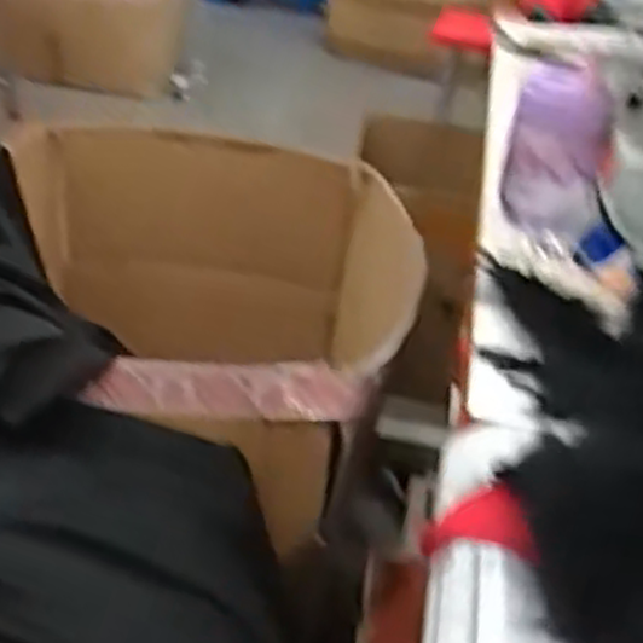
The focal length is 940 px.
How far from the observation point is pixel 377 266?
1530 millimetres

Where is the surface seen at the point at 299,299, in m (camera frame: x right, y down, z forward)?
(-0.039, -0.033, 1.618)

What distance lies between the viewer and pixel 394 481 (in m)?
1.663

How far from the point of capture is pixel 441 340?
1.917 m

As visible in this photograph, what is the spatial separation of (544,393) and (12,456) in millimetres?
508

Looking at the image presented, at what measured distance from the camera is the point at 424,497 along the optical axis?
5.384 ft

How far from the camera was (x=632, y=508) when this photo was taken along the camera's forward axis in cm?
46.0

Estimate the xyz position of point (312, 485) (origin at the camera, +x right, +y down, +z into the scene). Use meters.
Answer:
(-0.010, 0.185, 1.035)

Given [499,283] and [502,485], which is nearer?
[502,485]

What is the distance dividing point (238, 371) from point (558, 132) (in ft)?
1.245

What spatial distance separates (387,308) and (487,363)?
0.868 meters

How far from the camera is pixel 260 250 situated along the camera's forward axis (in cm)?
161.1

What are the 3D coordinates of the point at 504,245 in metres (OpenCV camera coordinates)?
(0.157, -0.062, 0.830)

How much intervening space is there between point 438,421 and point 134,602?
1.100 meters

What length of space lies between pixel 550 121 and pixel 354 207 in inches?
27.13

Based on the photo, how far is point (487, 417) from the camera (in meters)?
0.609

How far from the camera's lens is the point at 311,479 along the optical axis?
3.378 ft

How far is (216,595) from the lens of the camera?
749mm

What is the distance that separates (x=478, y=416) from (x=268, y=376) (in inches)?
15.30
